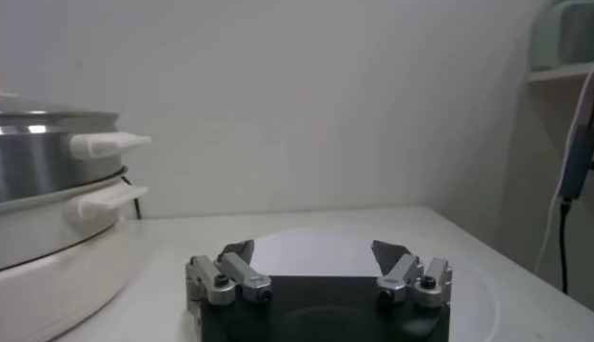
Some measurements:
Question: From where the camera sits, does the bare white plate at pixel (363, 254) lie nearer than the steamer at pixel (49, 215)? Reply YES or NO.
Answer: NO

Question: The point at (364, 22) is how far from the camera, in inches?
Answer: 24 inches

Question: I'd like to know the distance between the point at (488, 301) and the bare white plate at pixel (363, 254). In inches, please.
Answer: 7 inches

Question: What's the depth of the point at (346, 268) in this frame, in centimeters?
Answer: 43 centimeters

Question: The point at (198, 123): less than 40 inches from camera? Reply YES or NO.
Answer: YES

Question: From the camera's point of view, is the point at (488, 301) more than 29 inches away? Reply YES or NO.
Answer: NO

